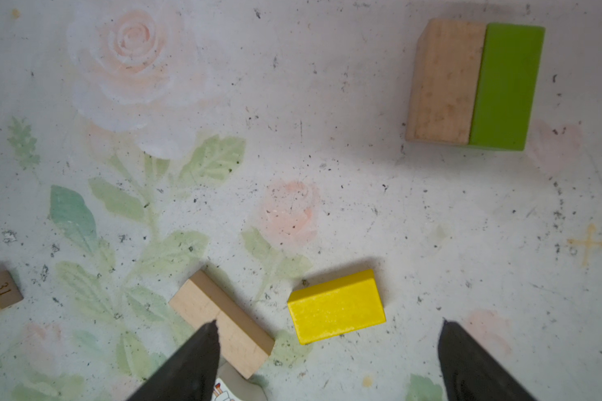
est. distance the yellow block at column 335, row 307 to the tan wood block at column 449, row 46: 6.3 inches
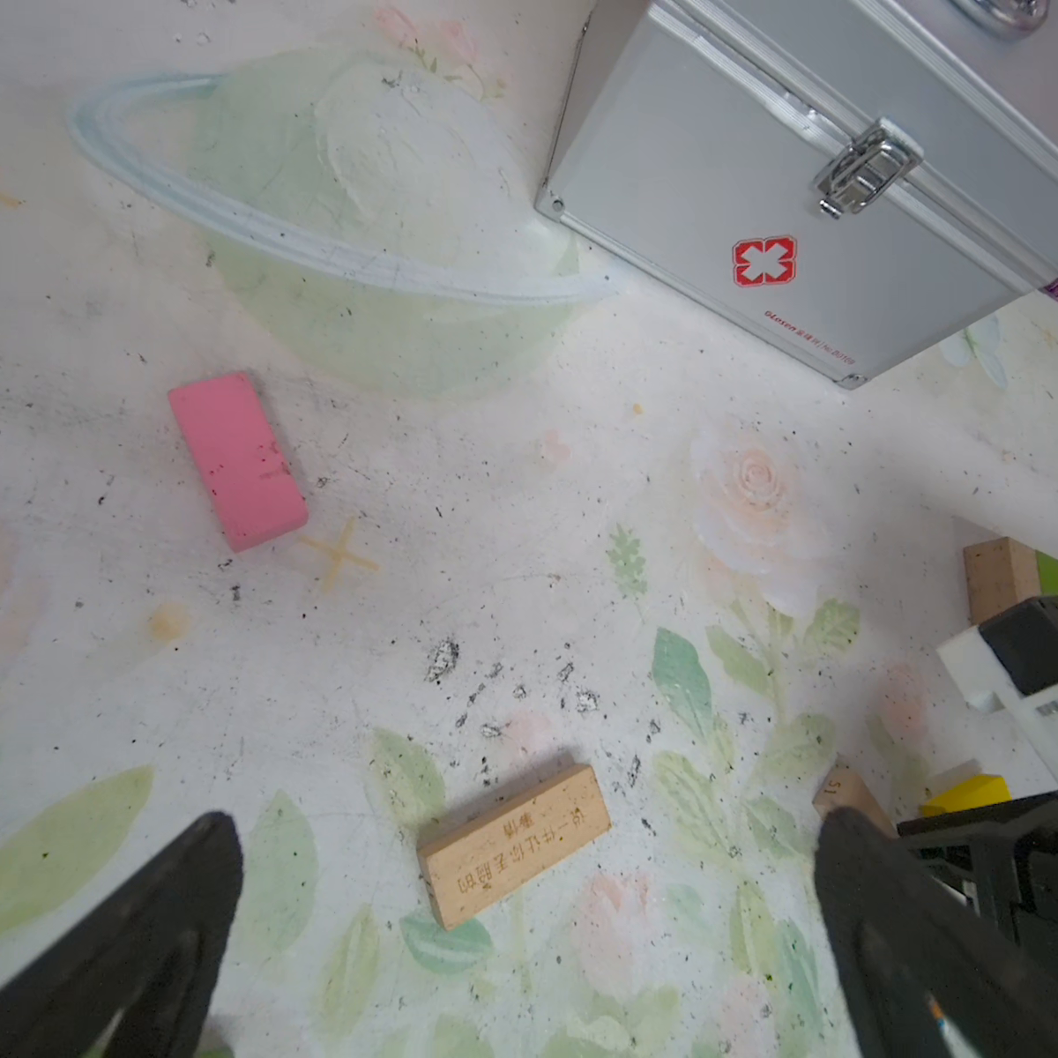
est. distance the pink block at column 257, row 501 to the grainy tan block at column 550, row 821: 6.4 inches
